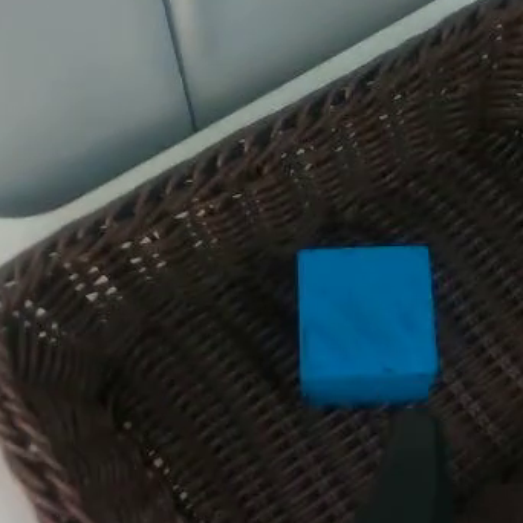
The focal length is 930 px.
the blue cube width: 0.048 metres.
